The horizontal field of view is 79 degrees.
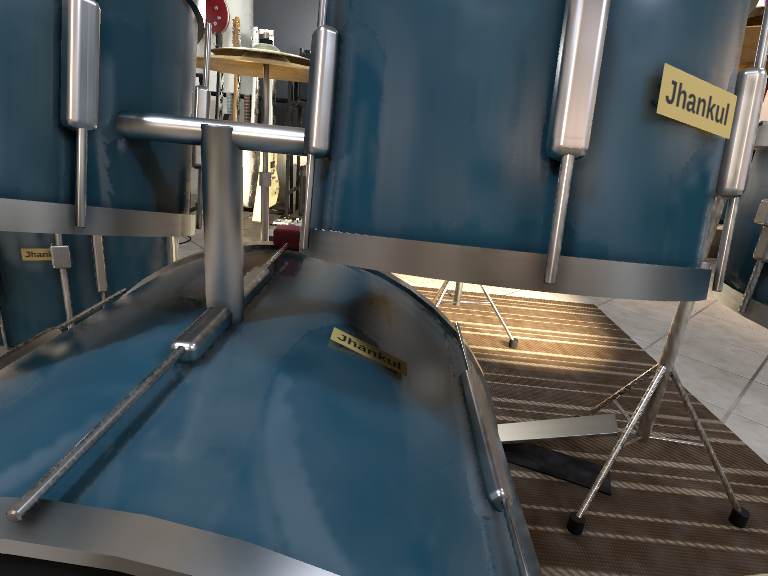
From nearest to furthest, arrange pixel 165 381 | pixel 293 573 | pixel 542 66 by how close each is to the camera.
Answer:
pixel 293 573, pixel 542 66, pixel 165 381

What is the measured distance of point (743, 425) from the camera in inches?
49.61

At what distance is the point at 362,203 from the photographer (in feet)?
0.761

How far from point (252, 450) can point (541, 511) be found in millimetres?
855

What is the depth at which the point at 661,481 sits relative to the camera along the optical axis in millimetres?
1005

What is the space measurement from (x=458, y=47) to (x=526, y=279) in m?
0.104

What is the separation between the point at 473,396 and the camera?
0.372m

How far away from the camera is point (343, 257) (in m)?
0.235

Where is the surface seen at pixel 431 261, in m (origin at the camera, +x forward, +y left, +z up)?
(0.207, -0.021, 0.012)

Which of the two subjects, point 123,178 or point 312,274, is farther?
point 312,274

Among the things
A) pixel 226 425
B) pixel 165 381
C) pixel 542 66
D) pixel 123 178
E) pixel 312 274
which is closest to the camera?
pixel 542 66

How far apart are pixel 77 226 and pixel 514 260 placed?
228 millimetres

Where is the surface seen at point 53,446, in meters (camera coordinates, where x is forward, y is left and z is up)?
(0.188, 0.134, -0.064)

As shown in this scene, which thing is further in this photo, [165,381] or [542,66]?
[165,381]

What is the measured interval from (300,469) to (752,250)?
40.0 centimetres

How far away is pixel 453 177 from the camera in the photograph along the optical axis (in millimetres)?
205

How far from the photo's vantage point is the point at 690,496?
97.0 centimetres

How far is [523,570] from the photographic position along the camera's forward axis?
23.0 cm

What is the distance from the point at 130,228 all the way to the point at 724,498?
121.0cm

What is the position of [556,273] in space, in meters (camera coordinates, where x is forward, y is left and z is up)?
(0.191, -0.071, 0.006)

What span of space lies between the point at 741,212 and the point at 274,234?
1.431 feet

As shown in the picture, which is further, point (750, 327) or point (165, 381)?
point (750, 327)

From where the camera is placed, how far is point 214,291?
0.297 meters
